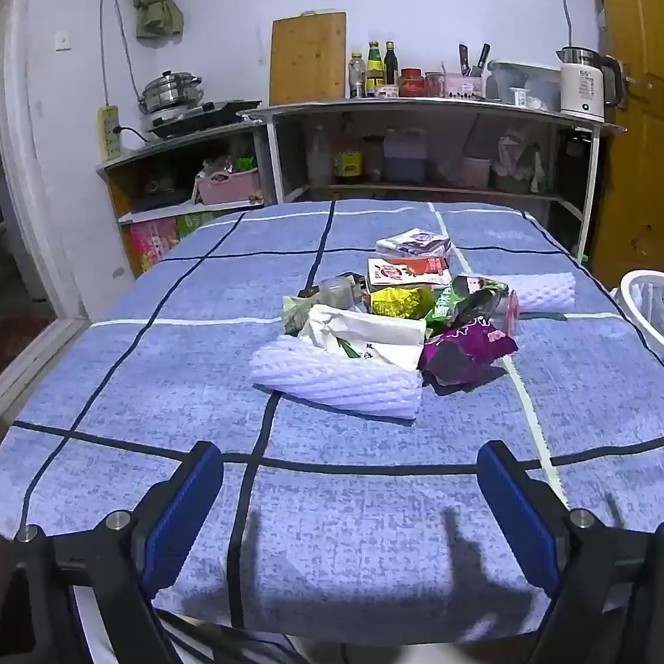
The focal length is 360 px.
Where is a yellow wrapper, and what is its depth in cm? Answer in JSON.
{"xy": [392, 301], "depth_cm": 27.0}
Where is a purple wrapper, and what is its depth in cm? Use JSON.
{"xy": [458, 356], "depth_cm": 21.6}
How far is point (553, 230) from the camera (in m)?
1.28
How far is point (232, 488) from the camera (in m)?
0.18
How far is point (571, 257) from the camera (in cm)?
40.7
